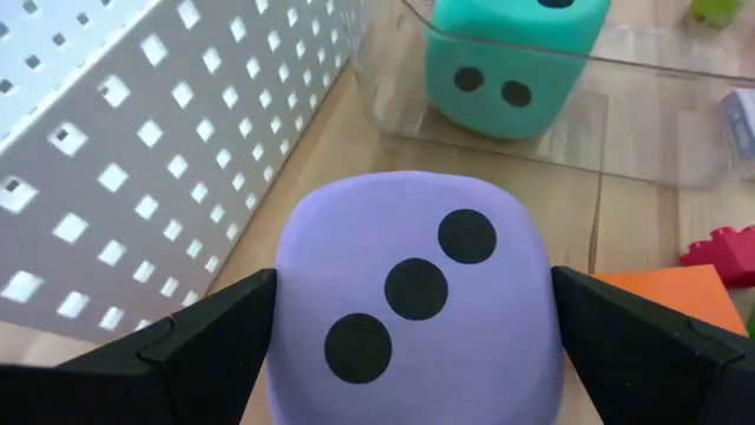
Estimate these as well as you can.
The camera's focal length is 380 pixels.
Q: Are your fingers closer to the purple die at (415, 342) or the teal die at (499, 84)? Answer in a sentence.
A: For the purple die at (415, 342) versus the teal die at (499, 84), the item nearer the tool tip is the purple die.
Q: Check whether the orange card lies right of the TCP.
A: yes
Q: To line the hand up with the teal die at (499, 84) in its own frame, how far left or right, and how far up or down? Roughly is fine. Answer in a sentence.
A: Aligning the claw with the teal die at (499, 84) in the gripper's frame takes 5 centimeters to the right and 5 centimeters up.
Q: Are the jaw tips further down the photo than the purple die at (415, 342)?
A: No.
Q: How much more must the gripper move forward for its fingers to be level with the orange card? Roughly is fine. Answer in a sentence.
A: Depth-wise, along the approach, the orange card lies in front of the fingers by 5 centimeters.
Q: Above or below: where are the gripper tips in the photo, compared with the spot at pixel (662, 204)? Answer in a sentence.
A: In the photo, the gripper tips are below the spot at pixel (662, 204).
